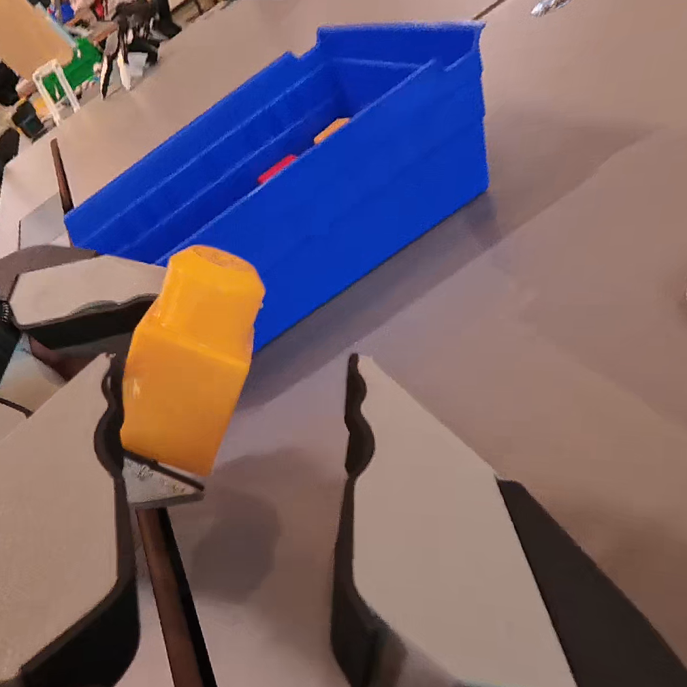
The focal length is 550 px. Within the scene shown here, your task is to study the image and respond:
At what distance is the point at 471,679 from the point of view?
0.204 feet

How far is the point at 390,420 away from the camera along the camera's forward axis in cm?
10.9

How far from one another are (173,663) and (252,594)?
0.165 feet

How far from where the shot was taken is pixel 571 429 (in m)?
0.26

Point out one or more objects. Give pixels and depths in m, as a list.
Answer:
- orange block [191,357]: 0.137 m

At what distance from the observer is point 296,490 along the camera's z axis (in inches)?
11.33

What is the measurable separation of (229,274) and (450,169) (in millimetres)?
289

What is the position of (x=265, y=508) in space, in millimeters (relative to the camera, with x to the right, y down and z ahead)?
(-44, 91, 285)

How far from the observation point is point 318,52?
20.32 inches

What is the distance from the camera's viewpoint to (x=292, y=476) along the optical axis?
0.968ft

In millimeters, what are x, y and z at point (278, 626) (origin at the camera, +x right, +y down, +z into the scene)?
(-31, 130, 234)

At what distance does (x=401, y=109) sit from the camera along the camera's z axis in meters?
0.35

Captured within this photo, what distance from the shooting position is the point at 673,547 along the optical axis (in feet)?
0.70

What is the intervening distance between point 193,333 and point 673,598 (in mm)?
185
